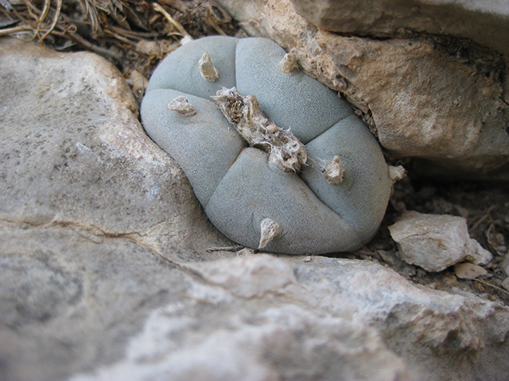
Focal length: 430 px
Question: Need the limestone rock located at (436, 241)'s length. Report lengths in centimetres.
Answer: Approx. 2.4 cm

